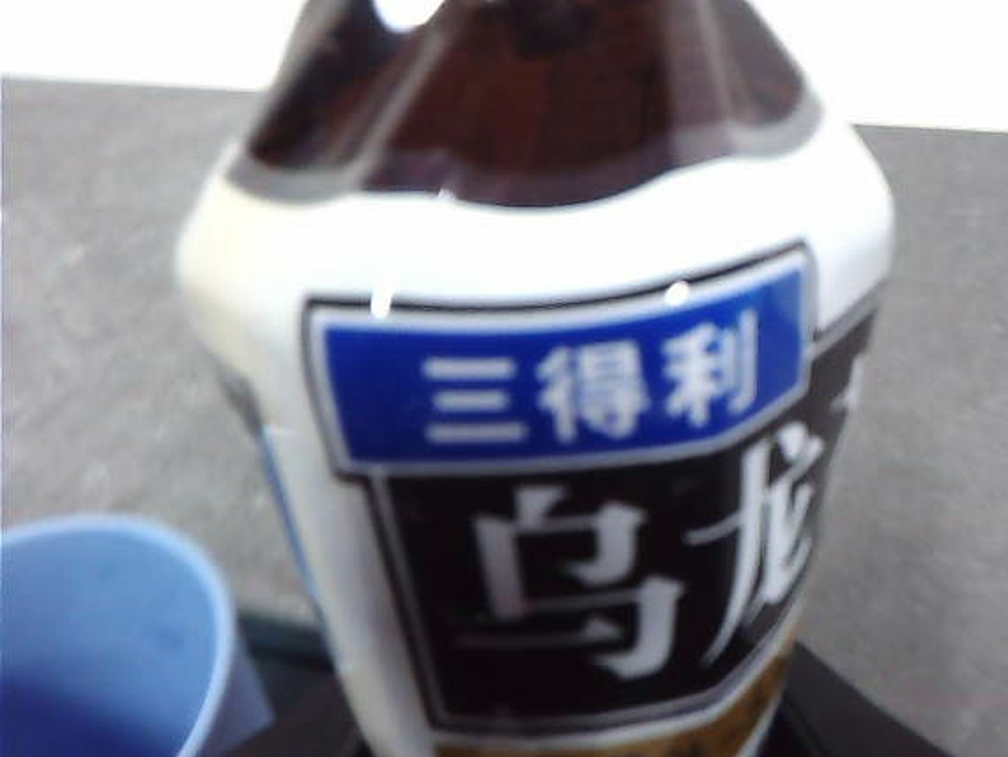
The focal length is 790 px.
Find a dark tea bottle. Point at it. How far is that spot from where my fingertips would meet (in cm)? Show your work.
Where the fingertips would meet: pixel (586, 613), depth: about 12.3 cm
Dark tea bottle: pixel (536, 264), depth: about 5.4 cm
Ahead = object depth - fingertip depth = 5.4 - 12.3 = -6.9 cm
Right of the fingertips: about -0.4 cm
Down from the fingertips: about -4.0 cm
Distance = sqrt(ahead^2 + right^2 + down^2) = sqrt((-6.9)^2 + (-0.4)^2 + (-4.0)^2) = 8.0 cm
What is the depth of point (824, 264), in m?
0.06
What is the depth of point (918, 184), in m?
0.48
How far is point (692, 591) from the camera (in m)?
0.06
